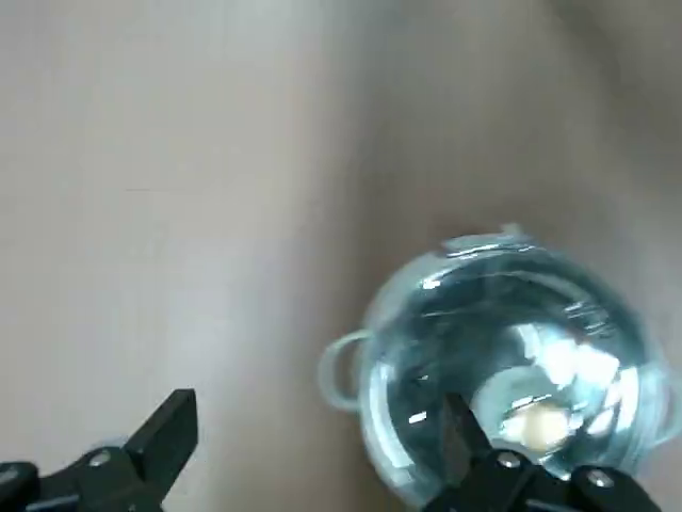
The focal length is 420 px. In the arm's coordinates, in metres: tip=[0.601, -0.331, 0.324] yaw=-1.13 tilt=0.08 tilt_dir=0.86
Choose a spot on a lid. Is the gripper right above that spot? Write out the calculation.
Lid: at (491, 320)
Spot straight below the gripper: (349, 289)
Error right in the image ≈ 0.128 m
Error up in the image ≈ -0.013 m
Image right, in the arm's axes = (cos(yaw), sin(yaw)) = (cos(-1.13), sin(-1.13)) = (0.427, -0.904)
Image up, in the arm's axes = (-sin(yaw), cos(yaw)) = (0.904, 0.427)
Move = error right × image right + error up × image up = 0.128 × (0.427, -0.904) + (-0.013) × (0.904, 0.427) = (0.043, -0.121) m
Goal = tip + move = (0.601, -0.331) + (0.043, -0.121) = (0.644, -0.452) m
Length of the move = √(0.043² + (-0.121)²) = 0.128 m
Lined up (within 0.02 m)? 0.128 ≥ 0.02, so no
